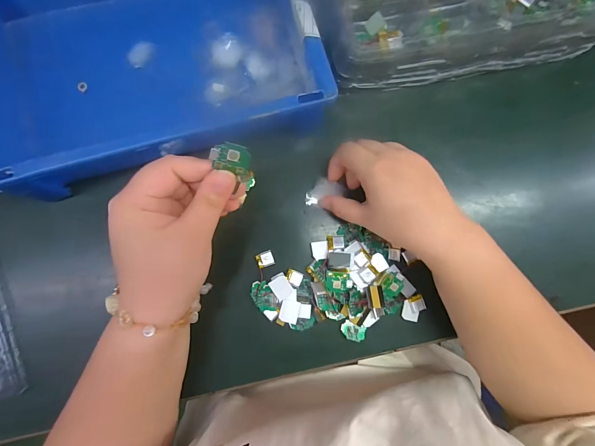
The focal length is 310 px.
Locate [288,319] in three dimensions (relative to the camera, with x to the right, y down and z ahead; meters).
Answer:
(-0.009, 0.095, 0.305)

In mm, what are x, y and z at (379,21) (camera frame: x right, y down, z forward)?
(80, -199, 307)

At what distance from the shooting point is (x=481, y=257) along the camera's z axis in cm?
24.0

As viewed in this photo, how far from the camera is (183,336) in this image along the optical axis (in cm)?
25.0

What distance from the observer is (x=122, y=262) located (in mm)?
201

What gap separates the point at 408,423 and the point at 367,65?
30.1 cm

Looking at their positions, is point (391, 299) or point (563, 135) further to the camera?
point (563, 135)

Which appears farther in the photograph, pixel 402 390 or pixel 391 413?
pixel 402 390

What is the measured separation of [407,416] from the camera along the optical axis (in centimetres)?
21.8

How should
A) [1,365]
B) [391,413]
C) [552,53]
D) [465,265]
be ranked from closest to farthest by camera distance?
[391,413], [465,265], [1,365], [552,53]

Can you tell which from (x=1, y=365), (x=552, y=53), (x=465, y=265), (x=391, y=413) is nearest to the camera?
(x=391, y=413)

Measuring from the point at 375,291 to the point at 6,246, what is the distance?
1.220 feet

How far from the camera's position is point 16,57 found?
30.7 centimetres

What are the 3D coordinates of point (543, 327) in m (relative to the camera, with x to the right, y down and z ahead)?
(0.193, 0.082, 0.244)

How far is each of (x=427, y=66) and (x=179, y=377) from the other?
1.211 ft

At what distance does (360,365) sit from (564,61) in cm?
42.2

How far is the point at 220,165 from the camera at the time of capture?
204 mm

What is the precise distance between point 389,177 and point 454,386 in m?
0.19

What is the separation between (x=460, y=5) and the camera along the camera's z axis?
12.72 inches

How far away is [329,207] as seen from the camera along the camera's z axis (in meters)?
0.32

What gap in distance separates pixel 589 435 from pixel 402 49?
1.136 ft

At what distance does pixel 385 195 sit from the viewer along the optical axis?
26.3cm

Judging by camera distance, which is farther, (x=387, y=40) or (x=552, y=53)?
(x=552, y=53)
